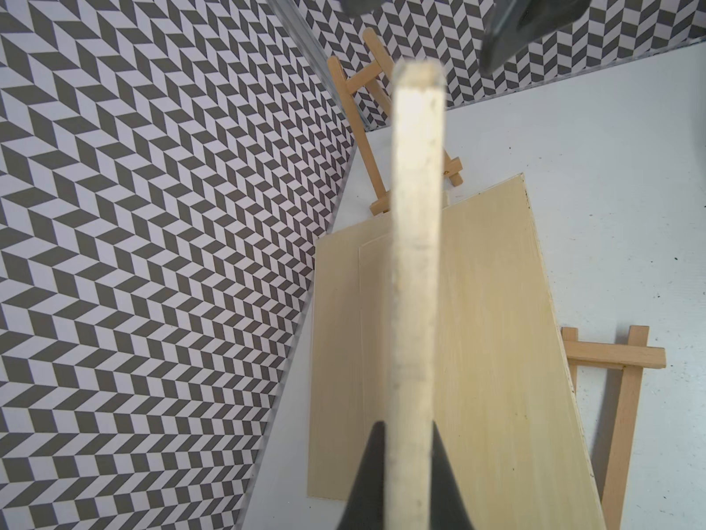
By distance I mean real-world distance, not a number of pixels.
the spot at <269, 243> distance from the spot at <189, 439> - 14.5 in
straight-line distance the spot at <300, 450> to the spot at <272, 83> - 27.5 in
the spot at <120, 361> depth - 18.1 in
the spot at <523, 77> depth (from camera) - 24.2 in
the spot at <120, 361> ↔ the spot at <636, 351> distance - 26.9 in
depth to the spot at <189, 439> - 21.1 in
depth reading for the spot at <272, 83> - 26.3 in
